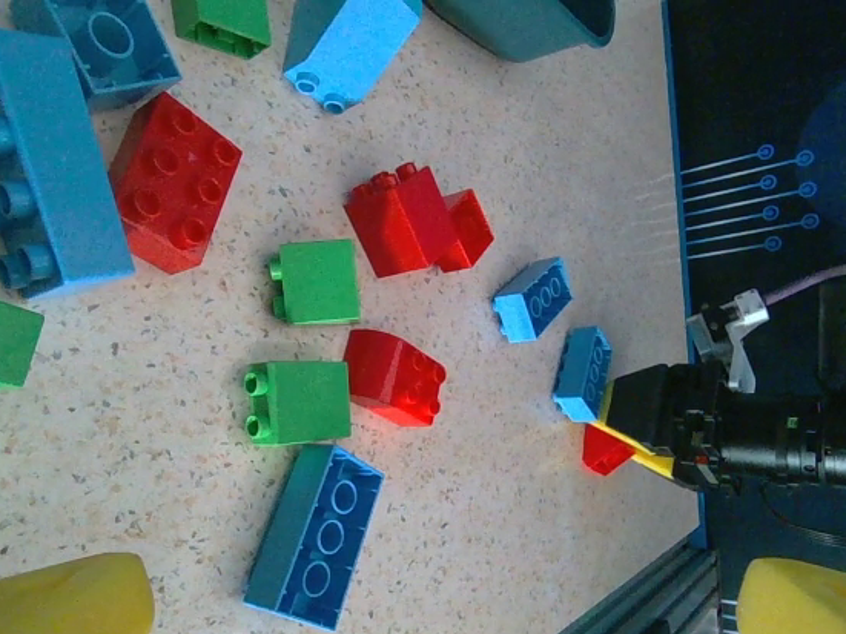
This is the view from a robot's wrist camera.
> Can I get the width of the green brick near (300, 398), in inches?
1.5 inches
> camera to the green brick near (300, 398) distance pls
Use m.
0.230 meters
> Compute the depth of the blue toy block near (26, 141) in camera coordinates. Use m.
0.148 meters
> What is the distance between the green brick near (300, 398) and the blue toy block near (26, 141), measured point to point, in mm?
118 millimeters
